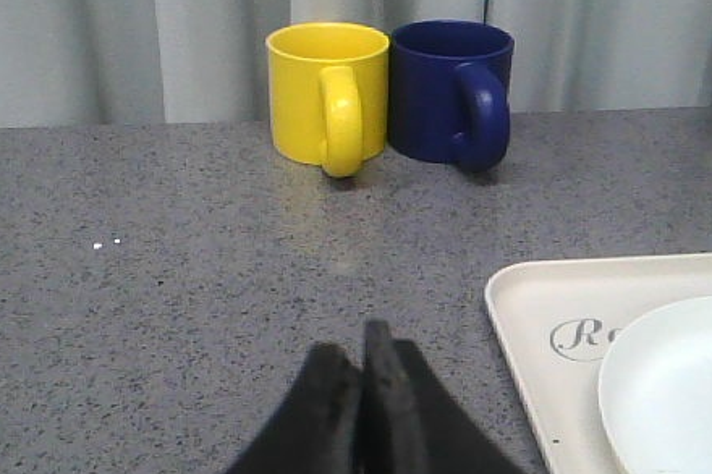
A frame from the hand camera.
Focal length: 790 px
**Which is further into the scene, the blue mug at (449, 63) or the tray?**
The blue mug.

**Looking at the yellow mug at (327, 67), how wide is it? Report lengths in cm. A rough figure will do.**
8 cm.

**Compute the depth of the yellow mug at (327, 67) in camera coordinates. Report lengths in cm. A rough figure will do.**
53 cm.

